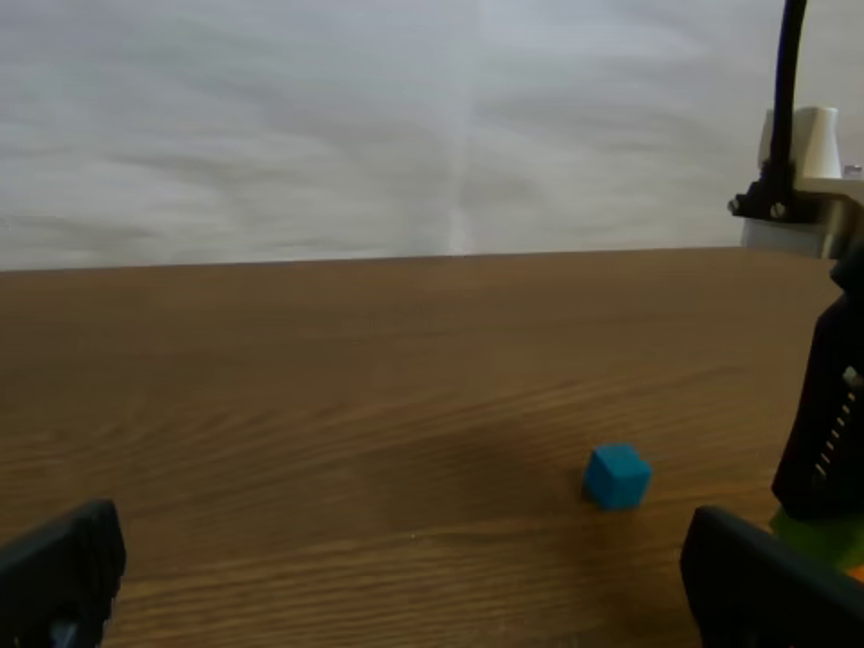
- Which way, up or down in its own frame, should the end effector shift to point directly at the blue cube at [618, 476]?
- Down.
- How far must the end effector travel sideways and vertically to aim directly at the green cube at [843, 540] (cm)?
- 16 centimeters to the right and 9 centimeters down.
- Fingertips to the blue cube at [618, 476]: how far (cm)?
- About 28 centimeters.
